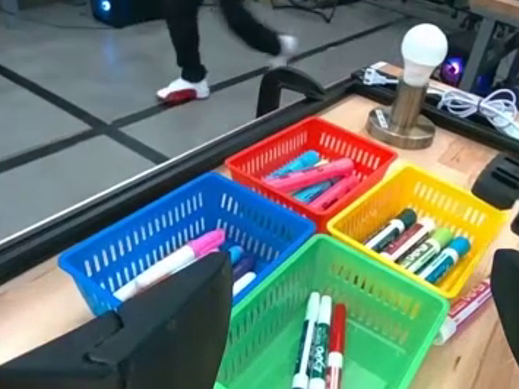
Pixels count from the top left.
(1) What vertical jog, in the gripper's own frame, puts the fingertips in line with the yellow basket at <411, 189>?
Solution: down: 11.2 cm
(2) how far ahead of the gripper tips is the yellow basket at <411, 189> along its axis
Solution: 37.2 cm
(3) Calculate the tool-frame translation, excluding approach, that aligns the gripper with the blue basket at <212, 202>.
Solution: left: 11.1 cm; down: 9.7 cm
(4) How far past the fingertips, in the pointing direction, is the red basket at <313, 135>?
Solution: 44.2 cm
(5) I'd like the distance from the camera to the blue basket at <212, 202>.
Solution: 42.0 cm
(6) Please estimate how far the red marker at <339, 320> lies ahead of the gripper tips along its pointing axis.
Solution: 21.2 cm
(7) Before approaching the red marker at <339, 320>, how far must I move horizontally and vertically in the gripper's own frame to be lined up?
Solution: right: 0.1 cm; down: 16.2 cm
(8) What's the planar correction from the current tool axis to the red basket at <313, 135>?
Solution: left: 2.5 cm; down: 7.0 cm
